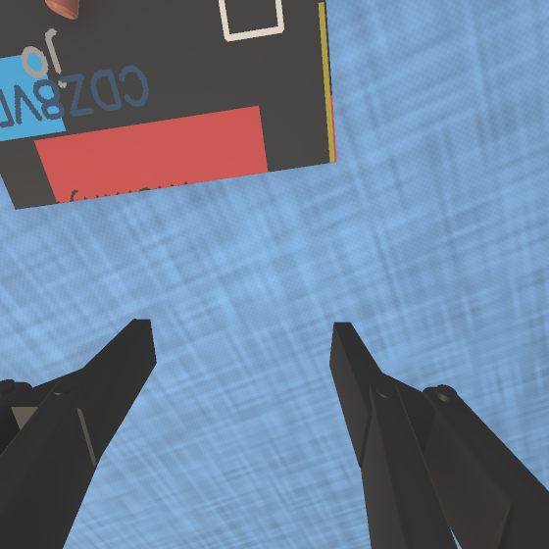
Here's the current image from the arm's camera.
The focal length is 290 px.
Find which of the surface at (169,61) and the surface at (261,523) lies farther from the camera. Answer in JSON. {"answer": "surface at (261,523)"}
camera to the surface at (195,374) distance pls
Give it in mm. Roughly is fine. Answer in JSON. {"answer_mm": 158}
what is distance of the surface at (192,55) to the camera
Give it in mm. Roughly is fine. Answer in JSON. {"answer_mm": 103}
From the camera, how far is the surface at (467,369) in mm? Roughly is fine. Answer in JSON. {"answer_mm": 160}
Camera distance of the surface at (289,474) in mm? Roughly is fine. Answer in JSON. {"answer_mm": 183}
